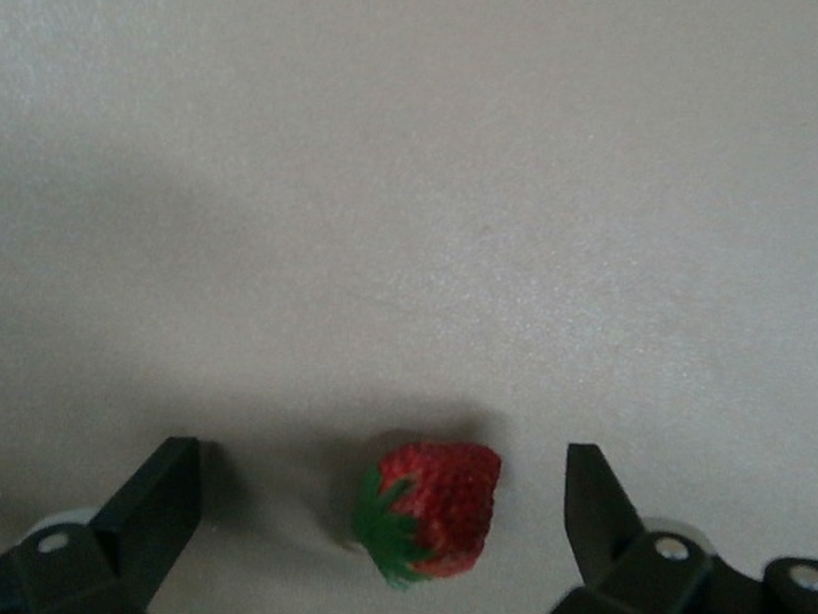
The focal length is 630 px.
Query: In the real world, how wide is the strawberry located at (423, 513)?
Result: 31 mm
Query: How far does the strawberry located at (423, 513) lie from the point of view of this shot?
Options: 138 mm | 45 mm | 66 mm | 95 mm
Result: 138 mm
